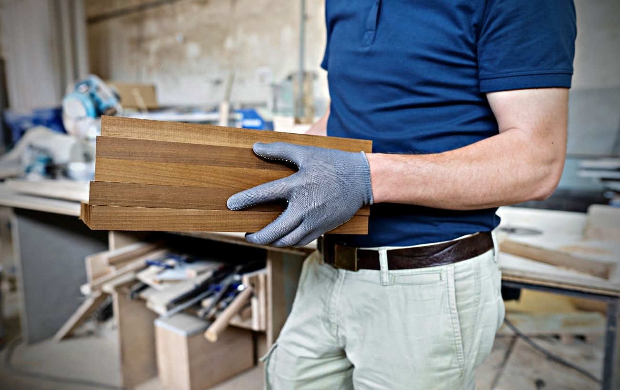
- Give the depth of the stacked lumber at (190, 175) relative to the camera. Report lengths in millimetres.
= 625
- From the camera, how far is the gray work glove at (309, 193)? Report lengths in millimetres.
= 615
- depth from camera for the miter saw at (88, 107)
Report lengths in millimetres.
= 1967
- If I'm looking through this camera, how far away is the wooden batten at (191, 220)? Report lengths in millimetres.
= 632
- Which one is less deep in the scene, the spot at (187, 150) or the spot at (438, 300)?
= spot at (187, 150)
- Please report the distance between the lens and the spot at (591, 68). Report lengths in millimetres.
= 2060
